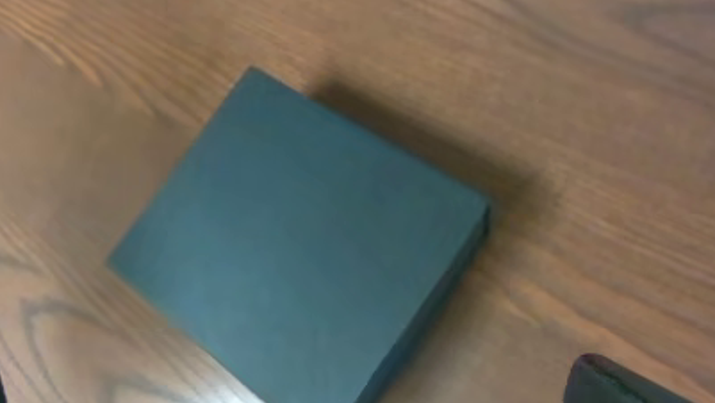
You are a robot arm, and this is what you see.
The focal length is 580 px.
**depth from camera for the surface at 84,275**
19.6 inches

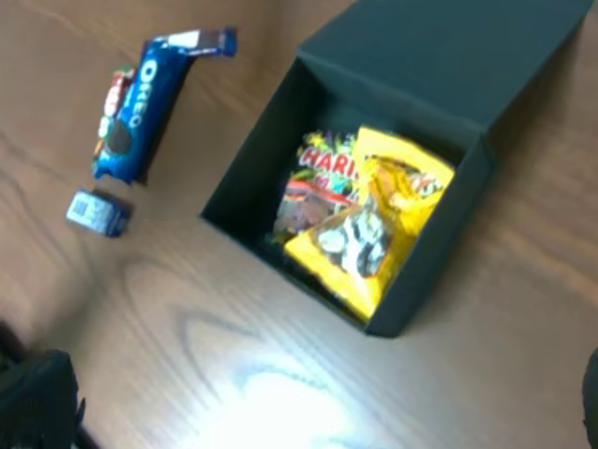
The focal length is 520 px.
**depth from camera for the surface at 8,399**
3.1 inches

